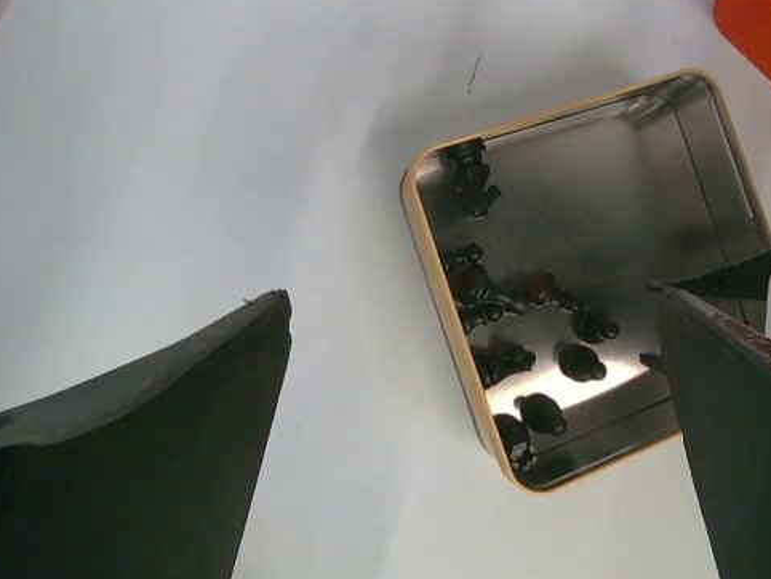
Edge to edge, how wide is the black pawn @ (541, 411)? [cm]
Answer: 2.1
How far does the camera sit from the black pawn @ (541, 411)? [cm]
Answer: 34.6
